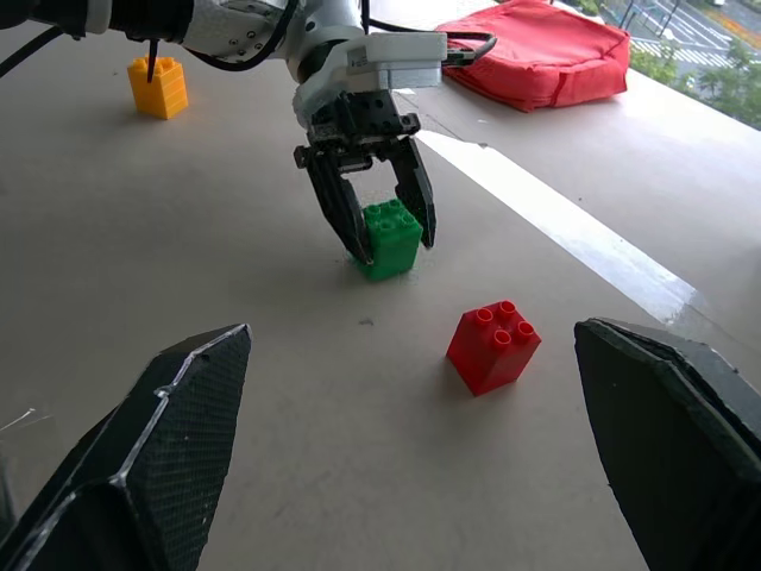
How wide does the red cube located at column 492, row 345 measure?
1.8 inches or so.
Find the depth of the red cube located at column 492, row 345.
That's 9.2 inches.
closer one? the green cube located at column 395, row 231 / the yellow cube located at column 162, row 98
I'd say the green cube.
